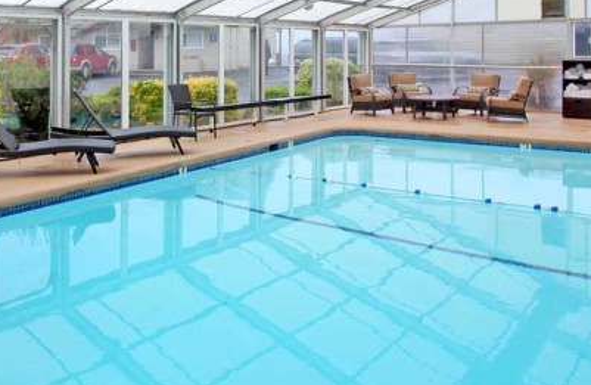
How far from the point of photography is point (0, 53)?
28.0 ft

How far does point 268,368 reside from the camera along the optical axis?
12.4ft

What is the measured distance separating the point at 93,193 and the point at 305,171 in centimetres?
316

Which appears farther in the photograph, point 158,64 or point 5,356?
point 158,64

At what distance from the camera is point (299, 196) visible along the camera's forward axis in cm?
816

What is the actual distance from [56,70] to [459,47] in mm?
10607

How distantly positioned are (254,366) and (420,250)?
2.72 meters

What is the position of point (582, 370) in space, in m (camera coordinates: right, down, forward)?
(1.43, 0.90, 3.95)

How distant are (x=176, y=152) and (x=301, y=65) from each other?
7652mm

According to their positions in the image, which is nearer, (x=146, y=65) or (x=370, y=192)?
(x=370, y=192)

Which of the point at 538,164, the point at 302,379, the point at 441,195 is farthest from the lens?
the point at 538,164

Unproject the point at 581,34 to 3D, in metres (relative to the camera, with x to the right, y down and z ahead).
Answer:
(5.94, -3.37, 15.81)

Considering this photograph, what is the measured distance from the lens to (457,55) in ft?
55.9

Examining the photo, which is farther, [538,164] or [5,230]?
[538,164]

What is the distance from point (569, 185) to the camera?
30.5ft

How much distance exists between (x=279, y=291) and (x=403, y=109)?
38.3ft

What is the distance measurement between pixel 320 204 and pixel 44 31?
4.53 metres

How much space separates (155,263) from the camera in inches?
219

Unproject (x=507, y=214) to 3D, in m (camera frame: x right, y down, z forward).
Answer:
(2.10, 0.20, 7.58)

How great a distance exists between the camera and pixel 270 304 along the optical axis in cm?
471

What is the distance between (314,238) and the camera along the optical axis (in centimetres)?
642

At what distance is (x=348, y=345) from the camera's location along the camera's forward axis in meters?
4.12

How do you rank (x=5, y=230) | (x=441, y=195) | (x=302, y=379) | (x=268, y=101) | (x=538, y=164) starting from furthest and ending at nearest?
1. (x=268, y=101)
2. (x=538, y=164)
3. (x=441, y=195)
4. (x=5, y=230)
5. (x=302, y=379)
